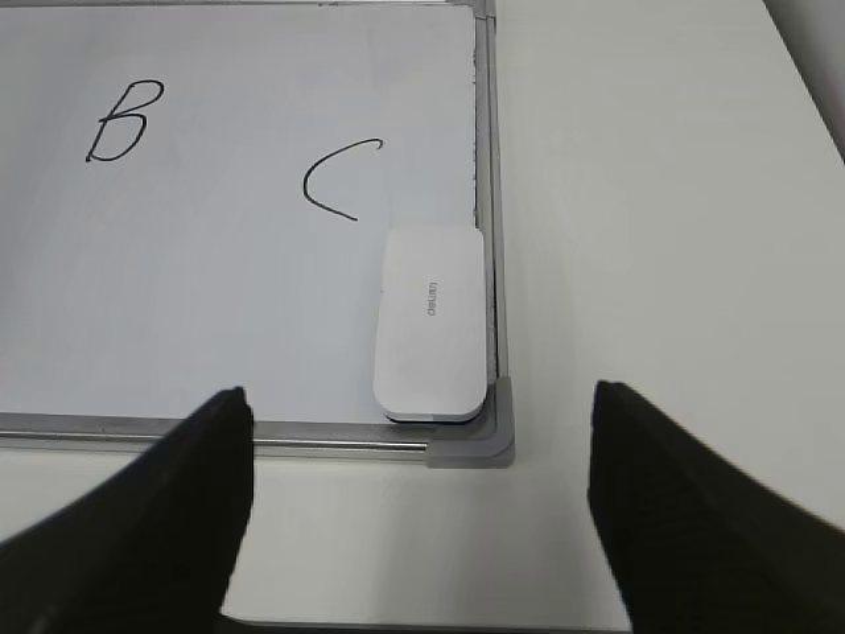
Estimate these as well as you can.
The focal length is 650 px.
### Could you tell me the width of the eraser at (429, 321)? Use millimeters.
63 millimeters

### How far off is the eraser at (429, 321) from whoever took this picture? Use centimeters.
36.5 centimeters

